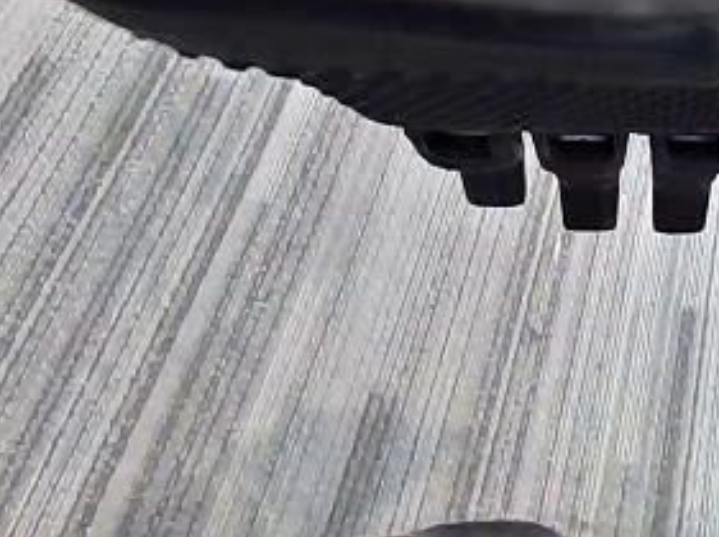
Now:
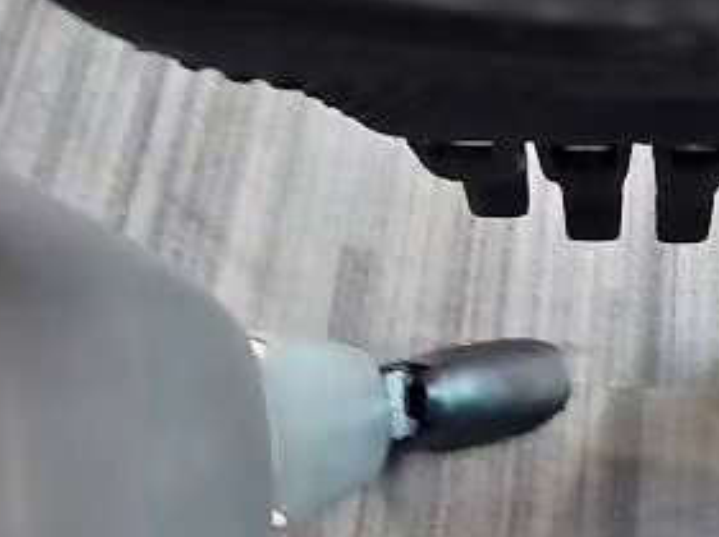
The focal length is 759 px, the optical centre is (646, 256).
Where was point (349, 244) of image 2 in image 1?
[377, 389]
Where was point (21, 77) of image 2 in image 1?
[104, 196]
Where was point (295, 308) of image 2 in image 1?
[314, 451]
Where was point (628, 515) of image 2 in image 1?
out of view
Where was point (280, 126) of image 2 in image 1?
[334, 269]
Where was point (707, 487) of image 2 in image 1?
out of view
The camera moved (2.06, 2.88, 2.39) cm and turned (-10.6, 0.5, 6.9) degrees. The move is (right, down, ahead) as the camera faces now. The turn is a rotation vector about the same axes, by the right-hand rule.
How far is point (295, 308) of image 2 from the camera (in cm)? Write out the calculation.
Same point in image 1: (314, 451)
Lens distortion: small
With the camera's turn undone = (314, 451) rotated by (10.6, -0.5, -6.9) degrees = (334, 345)
Parallax in x = 334 - 295 = 39 px
Pixels from centre = 334 - 646 = -312 px
Depth = (focal length * move right - pixels from centre * move ahead) / parallax = (759 * 2.06 - (-312) * 2.39) / 39 = (1563.54 - (-745.68)) / 39 = 2309.22 / 39 = 59.2 cm
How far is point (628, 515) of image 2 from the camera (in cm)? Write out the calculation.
Same point in image 1: out of view, so can't triangulate
Estimated depth ~ 60.2 cm
